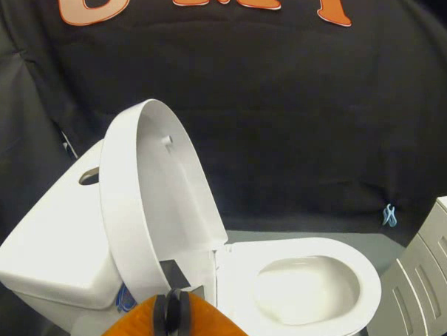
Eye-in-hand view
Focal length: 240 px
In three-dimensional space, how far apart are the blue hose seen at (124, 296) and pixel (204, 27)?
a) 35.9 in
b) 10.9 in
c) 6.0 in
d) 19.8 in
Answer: a)
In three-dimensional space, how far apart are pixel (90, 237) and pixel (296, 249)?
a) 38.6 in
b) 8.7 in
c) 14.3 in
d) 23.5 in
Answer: d)
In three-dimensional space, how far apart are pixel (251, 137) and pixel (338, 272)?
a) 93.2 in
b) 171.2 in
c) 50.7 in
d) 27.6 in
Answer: d)
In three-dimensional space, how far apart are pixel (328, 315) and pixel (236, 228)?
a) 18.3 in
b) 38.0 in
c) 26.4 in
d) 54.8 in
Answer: b)
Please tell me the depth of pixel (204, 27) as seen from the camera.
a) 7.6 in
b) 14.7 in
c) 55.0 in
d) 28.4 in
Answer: d)
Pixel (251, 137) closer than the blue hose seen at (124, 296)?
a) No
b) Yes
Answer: a)
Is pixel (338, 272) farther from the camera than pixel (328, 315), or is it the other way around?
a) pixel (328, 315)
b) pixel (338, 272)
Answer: b)
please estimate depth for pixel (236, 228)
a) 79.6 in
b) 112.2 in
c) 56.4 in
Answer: c)
